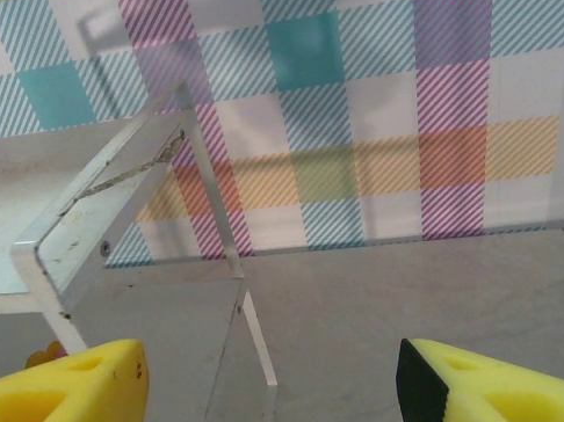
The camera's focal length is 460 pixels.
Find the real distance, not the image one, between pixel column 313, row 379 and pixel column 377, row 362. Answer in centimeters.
About 7.5 centimetres

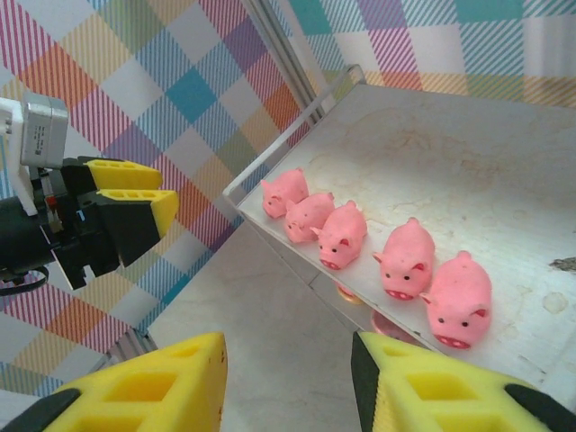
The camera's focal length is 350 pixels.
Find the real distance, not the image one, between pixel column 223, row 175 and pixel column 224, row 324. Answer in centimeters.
About 35.8 centimetres

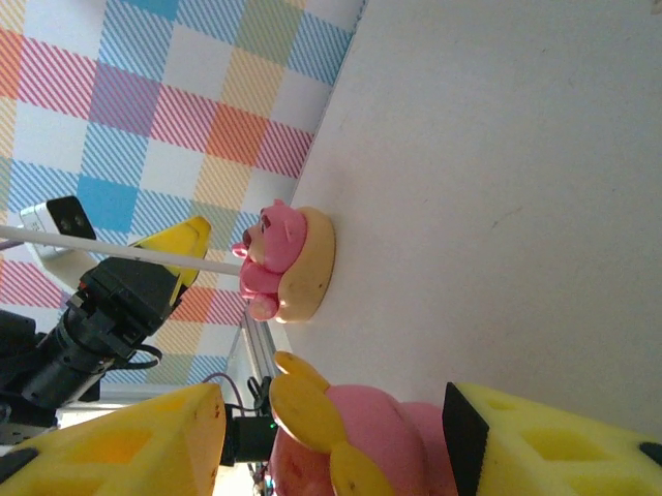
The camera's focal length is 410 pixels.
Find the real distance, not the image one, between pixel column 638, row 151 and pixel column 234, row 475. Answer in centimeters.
About 81.4 centimetres

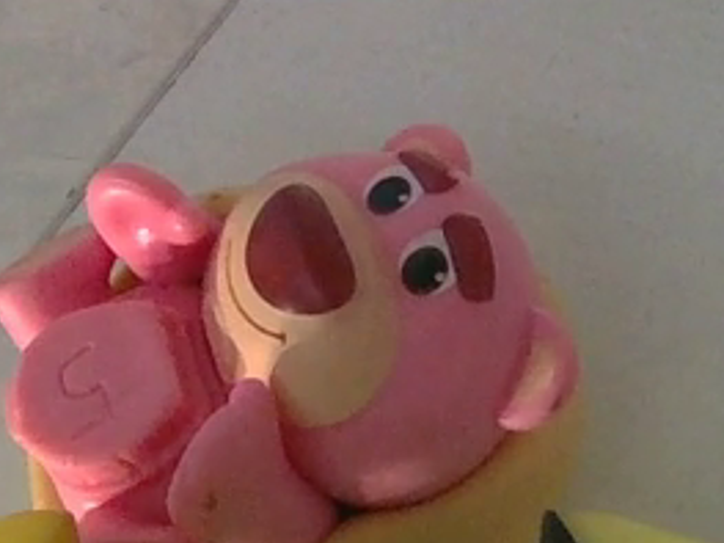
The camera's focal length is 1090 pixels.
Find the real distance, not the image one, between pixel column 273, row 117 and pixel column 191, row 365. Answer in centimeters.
About 6.4 centimetres

